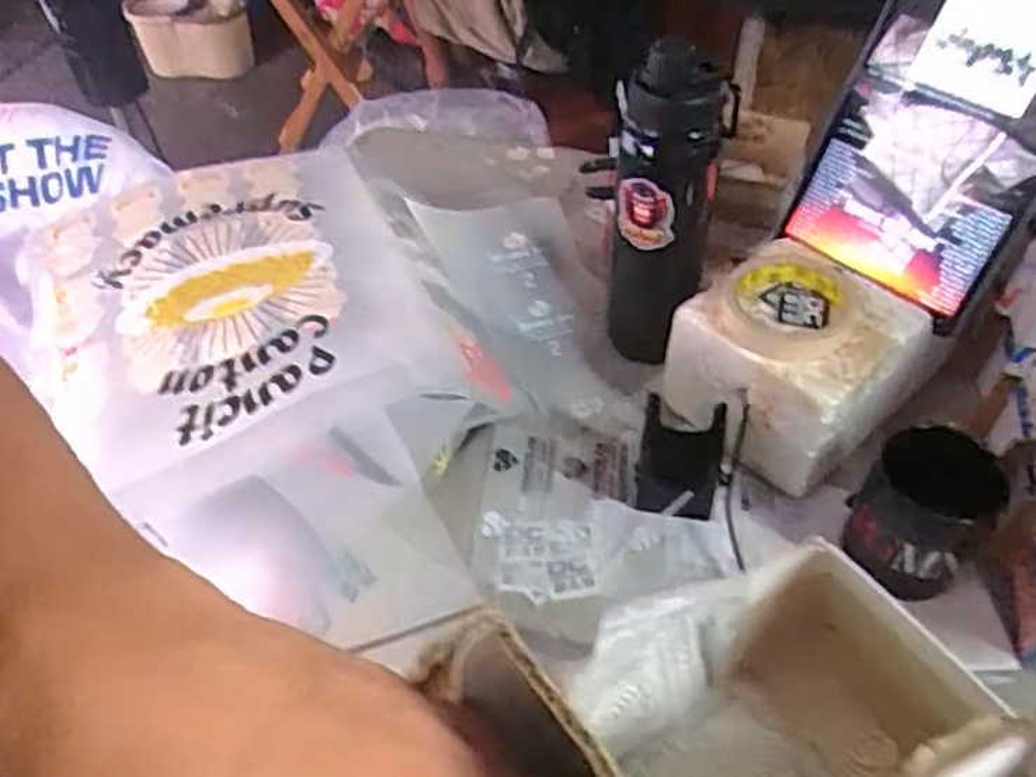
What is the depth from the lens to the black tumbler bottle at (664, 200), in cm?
67.5
